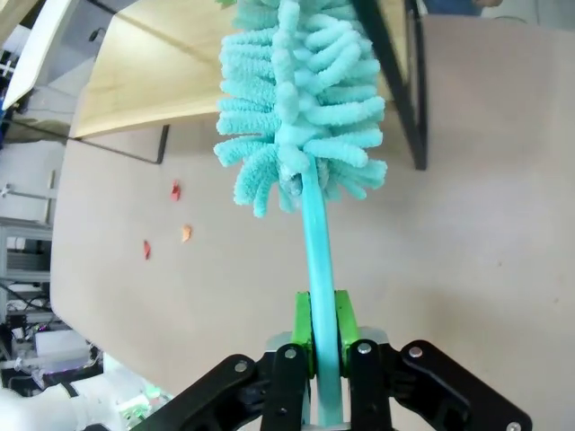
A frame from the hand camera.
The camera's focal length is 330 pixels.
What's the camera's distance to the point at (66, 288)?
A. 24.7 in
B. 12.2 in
A

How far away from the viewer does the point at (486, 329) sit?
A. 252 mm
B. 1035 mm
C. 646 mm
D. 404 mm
A

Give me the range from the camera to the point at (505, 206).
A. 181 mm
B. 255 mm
B

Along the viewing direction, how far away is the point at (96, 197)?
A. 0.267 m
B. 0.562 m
B

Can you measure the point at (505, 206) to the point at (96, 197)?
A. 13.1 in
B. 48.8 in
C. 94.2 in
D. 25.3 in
D

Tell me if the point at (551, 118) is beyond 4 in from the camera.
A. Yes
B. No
A

